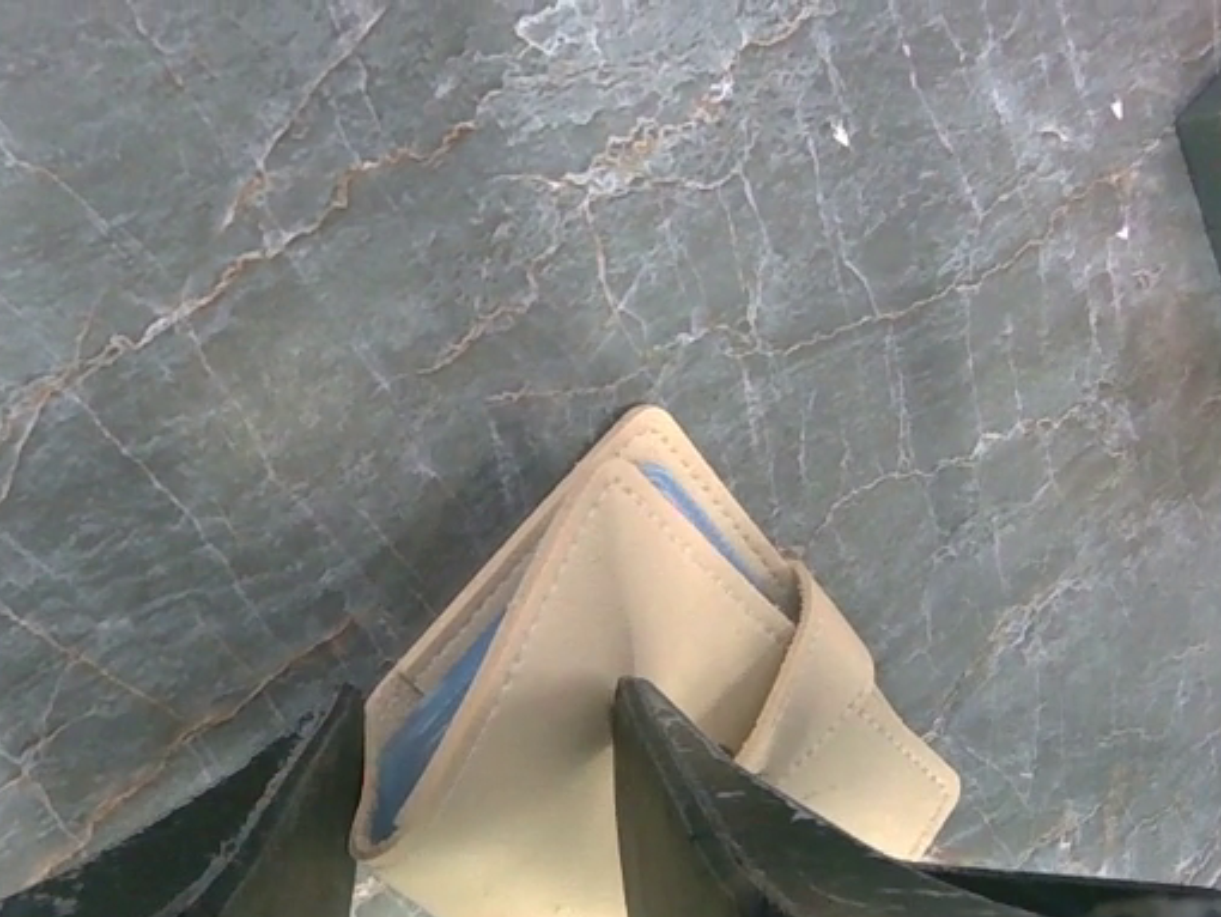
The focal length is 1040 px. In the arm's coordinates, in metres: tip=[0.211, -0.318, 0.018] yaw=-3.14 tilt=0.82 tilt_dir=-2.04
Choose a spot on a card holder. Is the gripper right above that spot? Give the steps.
Card holder: pixel (592, 647)
Spot straight below the gripper: (483, 707)
Offset right in the picture ≈ 0.012 m
Offset up in the picture ≈ 0.009 m
Picture right, in the arm's axes = (cos(yaw), sin(yaw)) = (cos(-3.14), sin(-3.14)) = (-1.000, -0.002)
Picture up, in the arm's axes = (-sin(yaw), cos(yaw)) = (0.002, -1.000)
Move = offset right * picture right + offset up * picture up = 0.012 * (-1.000, -0.002) + 0.009 * (0.002, -1.000) = (-0.012, -0.009) m
New position = tip + move = (0.211, -0.318) + (-0.012, -0.009) = (0.199, -0.327) m
Distance to move = sqrt((-0.012)^2 + (-0.009)^2) = 0.015 m
Lined up (within 0.02 m)? 0.015 < 0.02, so yes
